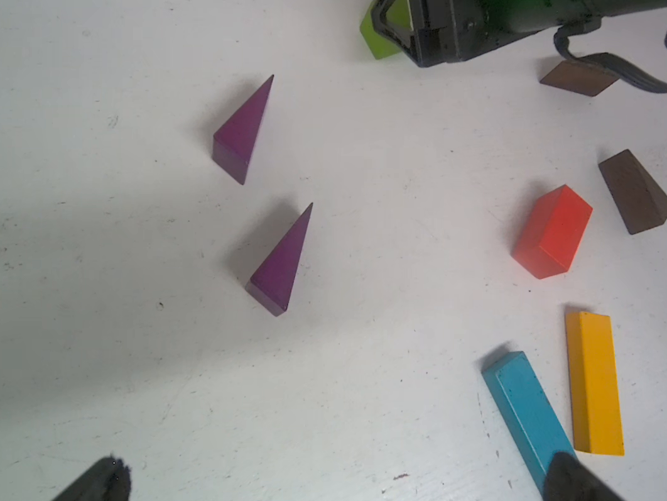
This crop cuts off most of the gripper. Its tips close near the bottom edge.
Give me the depth of the blue bar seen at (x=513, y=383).
Options: 98.9 centimetres | 27.9 centimetres | 52.5 centimetres
27.9 centimetres
vertical distance from gripper axis to the green block seen at (x=395, y=16) (end-effector frame)?
Options: up 8.4 centimetres | down 8.4 centimetres
up 8.4 centimetres
How much lateral travel brings the tool tip in line with the green block seen at (x=395, y=16)?
Options: left 4.0 centimetres | right 4.0 centimetres
right 4.0 centimetres
I'm aiming for the red block seen at (x=554, y=229): left or right from here?
Options: left | right
right
How far must the arm move sideways so the gripper is aligned with the blue bar?
Options: left 11.7 centimetres | right 11.7 centimetres
right 11.7 centimetres
